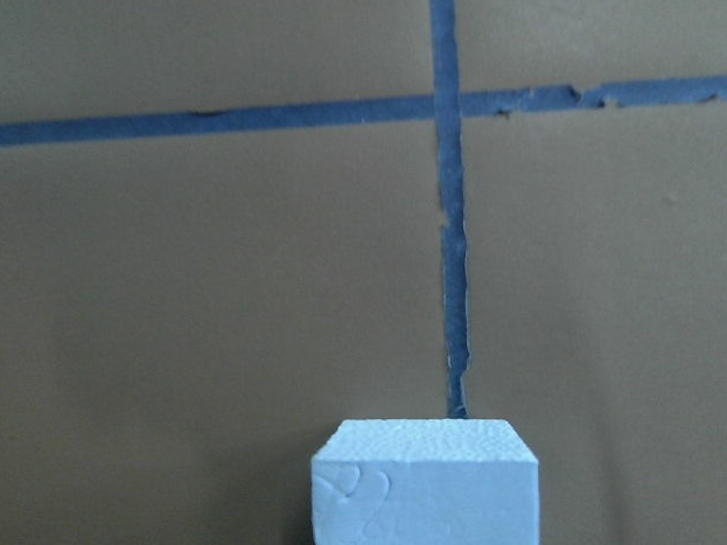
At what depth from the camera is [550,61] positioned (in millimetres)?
209

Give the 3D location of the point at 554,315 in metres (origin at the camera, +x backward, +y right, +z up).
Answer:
(-0.200, 0.071, -0.016)

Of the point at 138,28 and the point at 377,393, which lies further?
the point at 138,28

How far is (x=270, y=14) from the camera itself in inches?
8.70

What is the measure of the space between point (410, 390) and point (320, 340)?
3.9cm

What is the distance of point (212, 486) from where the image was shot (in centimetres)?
20.6

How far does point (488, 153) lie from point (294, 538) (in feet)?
0.535

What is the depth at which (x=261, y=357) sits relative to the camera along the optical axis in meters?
0.209

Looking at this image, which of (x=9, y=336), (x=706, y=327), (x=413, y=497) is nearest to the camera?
(x=413, y=497)

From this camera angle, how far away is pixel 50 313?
0.218 meters

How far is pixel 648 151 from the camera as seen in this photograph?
0.202m

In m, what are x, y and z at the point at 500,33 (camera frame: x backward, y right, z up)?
(-0.212, 0.053, 0.094)

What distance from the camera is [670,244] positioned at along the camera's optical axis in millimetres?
199

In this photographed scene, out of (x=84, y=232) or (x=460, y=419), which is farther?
(x=84, y=232)

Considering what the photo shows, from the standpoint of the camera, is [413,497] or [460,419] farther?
[460,419]

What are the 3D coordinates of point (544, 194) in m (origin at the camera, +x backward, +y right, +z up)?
(-0.204, 0.068, 0.030)

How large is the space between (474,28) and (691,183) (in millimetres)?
101

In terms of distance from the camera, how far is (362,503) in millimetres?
142

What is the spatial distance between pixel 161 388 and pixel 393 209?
11.5 cm

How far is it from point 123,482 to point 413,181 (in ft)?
0.534

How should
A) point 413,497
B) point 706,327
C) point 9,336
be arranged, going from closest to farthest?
1. point 413,497
2. point 706,327
3. point 9,336

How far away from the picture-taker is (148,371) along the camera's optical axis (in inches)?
8.35

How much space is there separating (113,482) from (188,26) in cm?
18.6
